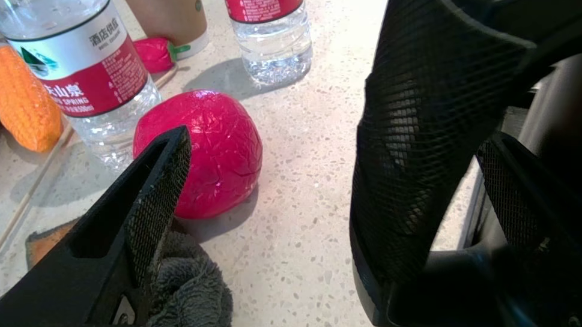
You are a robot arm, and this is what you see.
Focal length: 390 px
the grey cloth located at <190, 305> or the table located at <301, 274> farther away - the table
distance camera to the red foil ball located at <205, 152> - 21 centimeters
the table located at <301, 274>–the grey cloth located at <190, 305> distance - 6 centimeters
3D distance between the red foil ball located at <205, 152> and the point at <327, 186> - 9 centimeters
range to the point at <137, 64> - 26 centimeters
